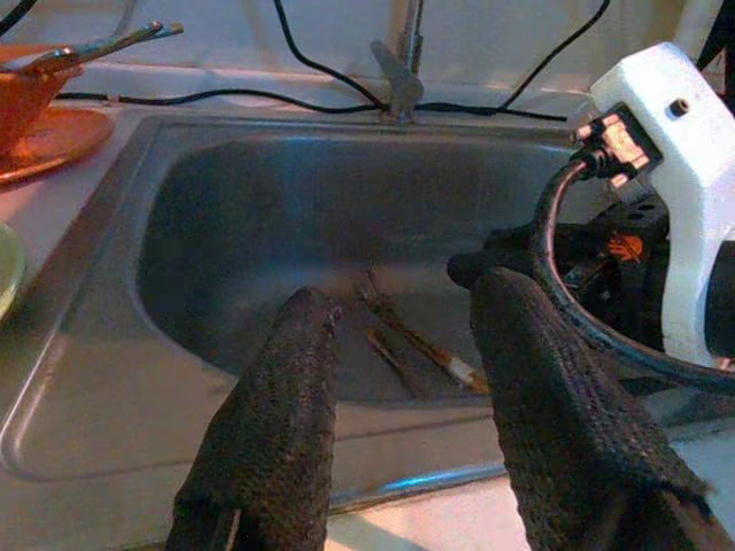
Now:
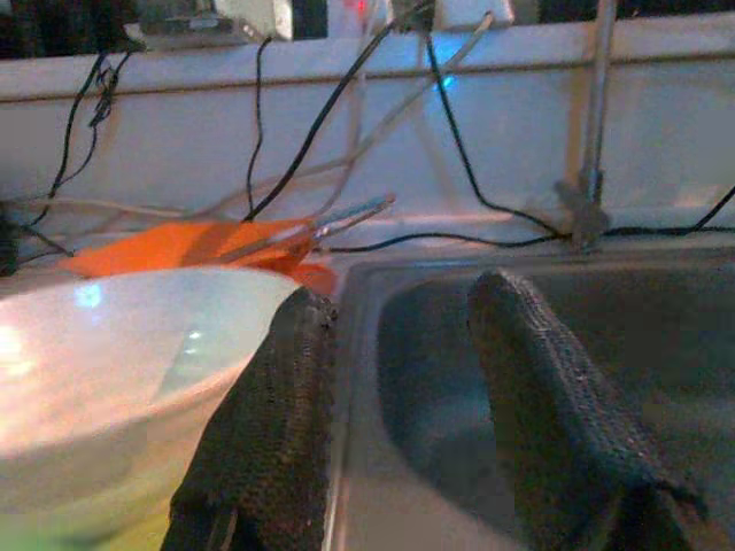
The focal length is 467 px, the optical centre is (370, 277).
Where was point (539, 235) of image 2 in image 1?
[358, 103]
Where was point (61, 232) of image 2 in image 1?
out of view
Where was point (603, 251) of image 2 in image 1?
[420, 124]
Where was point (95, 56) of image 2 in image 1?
out of view
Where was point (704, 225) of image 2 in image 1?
[507, 107]
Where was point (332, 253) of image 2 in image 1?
[123, 103]
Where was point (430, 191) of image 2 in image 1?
[241, 38]
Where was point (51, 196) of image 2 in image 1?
out of view
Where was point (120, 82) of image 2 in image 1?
out of view
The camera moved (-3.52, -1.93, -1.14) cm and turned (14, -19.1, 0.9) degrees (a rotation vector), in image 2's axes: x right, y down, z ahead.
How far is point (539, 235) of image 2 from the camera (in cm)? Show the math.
In image 1: (358, 103)
Lens distortion: small
With the camera's turn undone = (358, 103) rotated by (-14, 19.1, -0.9) degrees = (513, 219)
Parallax in x = 513 - 539 = -26 px
Pixels from centre = 513 - 370 = 143 px
Depth = (focal length × move right - pixels from centre × move ahead) / parallax = (467 × (-3.52) - 143 × (-1.14)) / (-26) = (-1643.84 - (-163.02)) / (-26) = -1480.82 / (-26) = 57.0 cm
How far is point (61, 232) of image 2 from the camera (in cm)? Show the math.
In image 1: out of view, so can't triangulate
Depth by eye ≈ 57.5 cm
